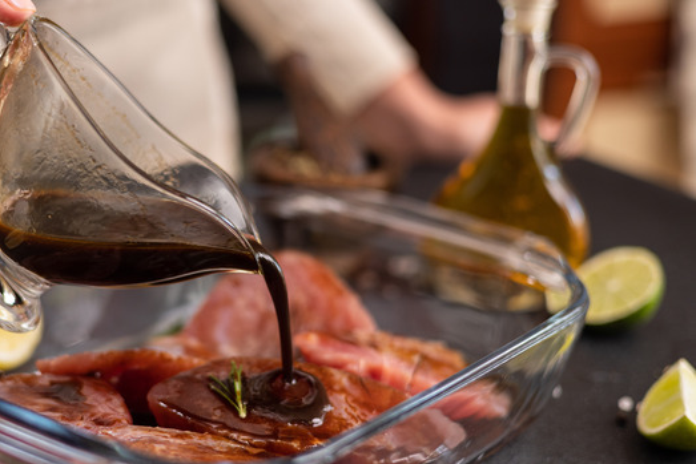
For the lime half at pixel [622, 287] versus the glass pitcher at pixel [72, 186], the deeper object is the lime half.
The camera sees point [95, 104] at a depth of 0.687 m.
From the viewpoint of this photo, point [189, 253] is 0.657 m away.
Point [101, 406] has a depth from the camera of 0.673 m.
